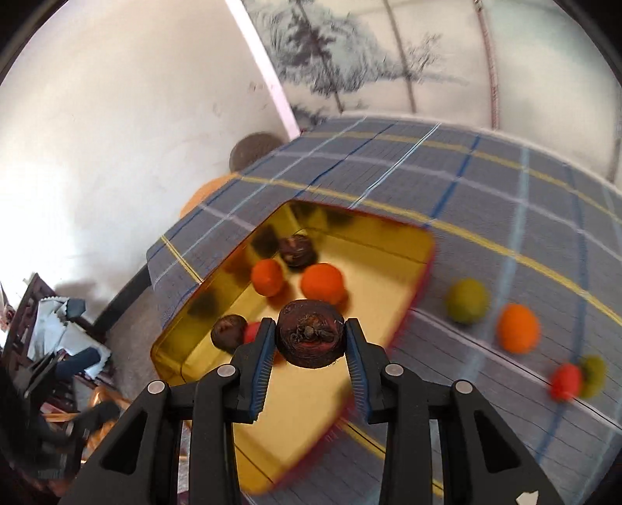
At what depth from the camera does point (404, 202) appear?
10.86 inches

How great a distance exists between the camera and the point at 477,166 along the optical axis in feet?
0.917

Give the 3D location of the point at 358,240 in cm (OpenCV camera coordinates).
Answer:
(5.1, -2.4, 24.7)

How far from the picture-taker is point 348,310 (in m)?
0.208

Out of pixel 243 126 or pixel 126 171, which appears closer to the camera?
pixel 126 171

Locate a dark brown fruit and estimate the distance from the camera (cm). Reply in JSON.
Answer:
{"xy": [310, 339], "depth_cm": 10.6}

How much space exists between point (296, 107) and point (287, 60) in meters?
0.383

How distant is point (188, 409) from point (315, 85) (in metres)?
1.617

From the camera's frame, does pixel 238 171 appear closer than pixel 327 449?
No

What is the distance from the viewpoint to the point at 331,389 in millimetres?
167

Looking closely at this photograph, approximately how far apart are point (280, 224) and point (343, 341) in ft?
0.620

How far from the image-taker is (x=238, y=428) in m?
0.163

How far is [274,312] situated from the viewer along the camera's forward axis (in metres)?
0.234

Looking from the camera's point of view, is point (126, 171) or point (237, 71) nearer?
point (126, 171)

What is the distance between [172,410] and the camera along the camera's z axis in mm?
60

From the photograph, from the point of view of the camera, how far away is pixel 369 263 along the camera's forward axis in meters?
0.232

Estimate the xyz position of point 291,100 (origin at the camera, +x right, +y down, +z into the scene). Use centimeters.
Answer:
(-13.1, -116.9, 142.9)

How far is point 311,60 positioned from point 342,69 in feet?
0.748
